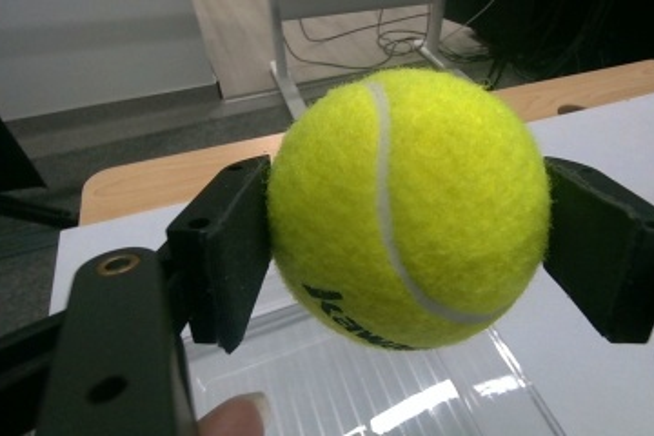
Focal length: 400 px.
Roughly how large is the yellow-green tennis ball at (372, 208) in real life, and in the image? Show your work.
True size ≈ 6.8 cm
Edges: (269, 208), (549, 208)
Apparent size = 549 - 269 = 280 px
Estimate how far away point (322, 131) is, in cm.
8.8
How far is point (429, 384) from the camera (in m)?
0.23
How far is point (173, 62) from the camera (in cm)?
153.4
